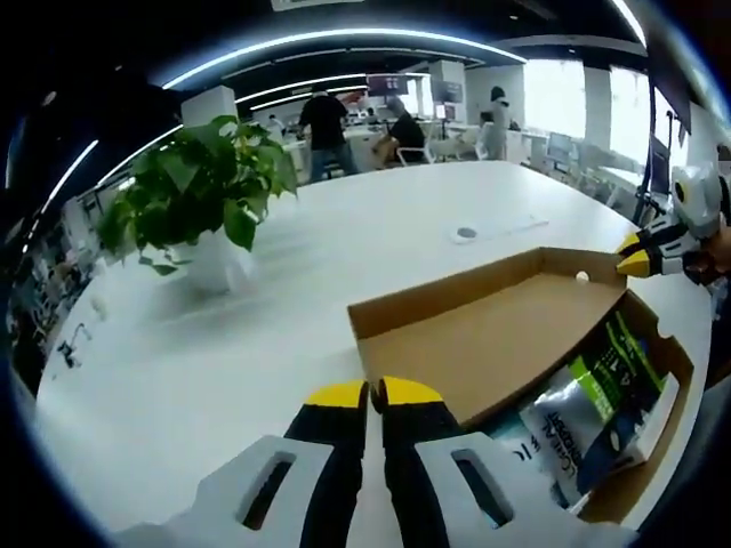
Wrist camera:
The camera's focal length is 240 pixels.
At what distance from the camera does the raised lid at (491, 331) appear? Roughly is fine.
~0.20 metres

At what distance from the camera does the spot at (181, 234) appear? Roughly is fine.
~0.26 metres

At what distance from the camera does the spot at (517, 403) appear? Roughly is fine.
~0.14 metres

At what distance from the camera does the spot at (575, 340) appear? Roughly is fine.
~0.14 metres

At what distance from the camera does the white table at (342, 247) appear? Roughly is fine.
~0.46 metres

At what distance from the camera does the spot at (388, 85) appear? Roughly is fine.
~2.51 metres

